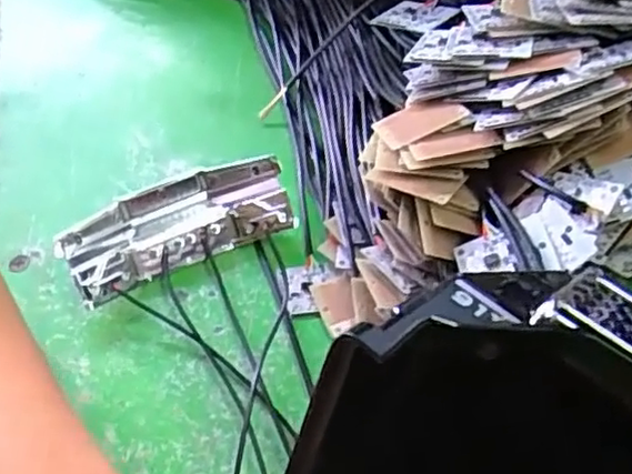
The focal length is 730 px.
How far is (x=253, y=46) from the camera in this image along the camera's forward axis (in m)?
0.412

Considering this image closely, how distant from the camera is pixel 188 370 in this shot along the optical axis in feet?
0.925

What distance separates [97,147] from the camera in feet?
1.192

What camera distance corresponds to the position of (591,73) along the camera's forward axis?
0.859 ft

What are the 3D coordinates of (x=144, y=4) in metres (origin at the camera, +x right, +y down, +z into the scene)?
(-0.105, -0.143, 0.442)

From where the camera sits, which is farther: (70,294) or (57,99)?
(57,99)

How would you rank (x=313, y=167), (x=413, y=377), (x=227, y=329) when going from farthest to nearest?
(x=313, y=167) → (x=227, y=329) → (x=413, y=377)

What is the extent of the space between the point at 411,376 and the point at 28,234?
0.712 feet

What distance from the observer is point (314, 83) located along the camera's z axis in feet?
1.217

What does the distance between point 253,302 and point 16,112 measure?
0.181m

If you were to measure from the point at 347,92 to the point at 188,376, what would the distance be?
163 mm

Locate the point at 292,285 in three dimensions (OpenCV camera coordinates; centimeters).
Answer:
(-1.0, 2.1, 30.5)

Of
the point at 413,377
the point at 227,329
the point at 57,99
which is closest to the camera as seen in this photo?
the point at 413,377

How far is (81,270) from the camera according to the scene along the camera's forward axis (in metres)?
0.294

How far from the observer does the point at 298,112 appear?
1.200 feet

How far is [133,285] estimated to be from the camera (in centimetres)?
30.0

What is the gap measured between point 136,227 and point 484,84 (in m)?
0.156

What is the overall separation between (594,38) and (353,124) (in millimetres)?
113

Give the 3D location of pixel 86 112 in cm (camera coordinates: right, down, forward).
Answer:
(-12.4, -6.7, 38.6)

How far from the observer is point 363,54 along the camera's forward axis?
14.38 inches

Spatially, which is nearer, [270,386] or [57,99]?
[270,386]
